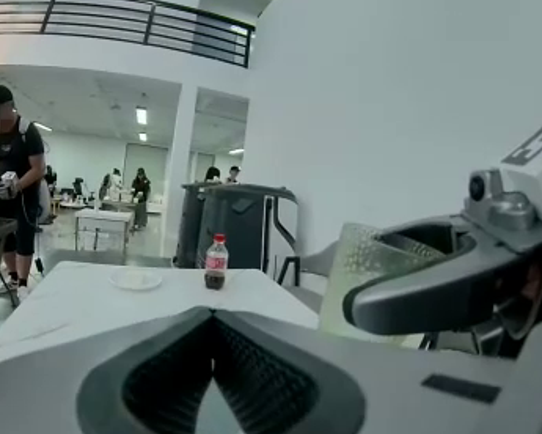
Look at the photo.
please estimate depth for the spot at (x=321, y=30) Approximately 1.82 m
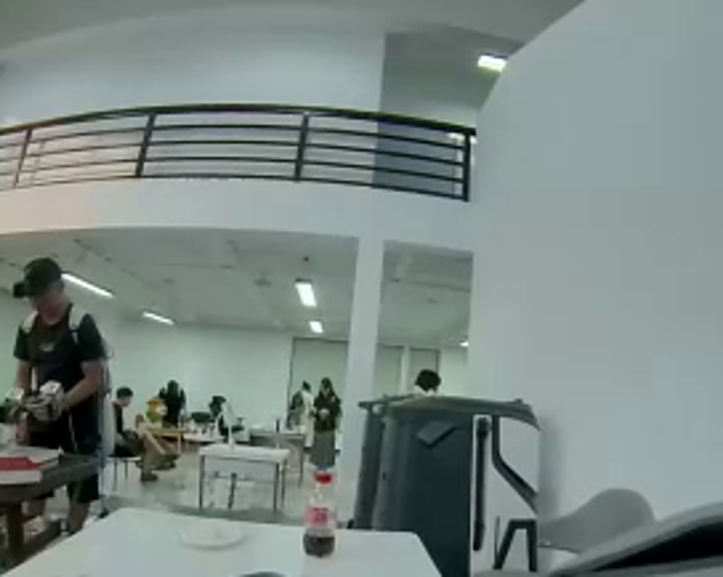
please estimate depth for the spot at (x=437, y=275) Approximately 4.24 m
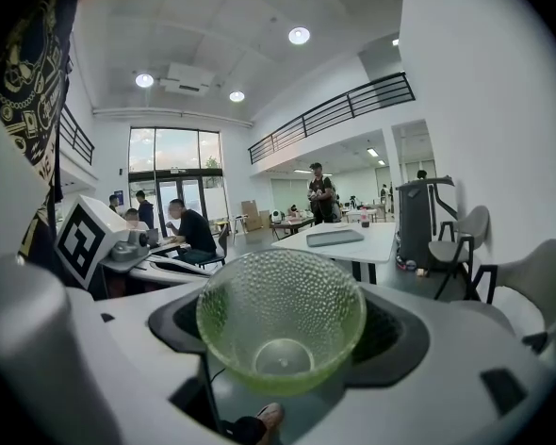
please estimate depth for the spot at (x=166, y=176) Approximately 4.28 m
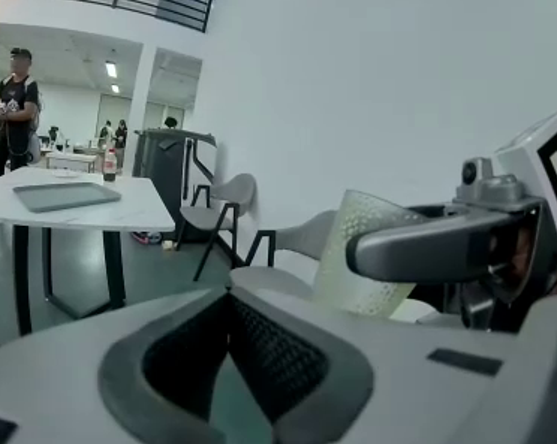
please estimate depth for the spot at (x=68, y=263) Approximately 1.26 m
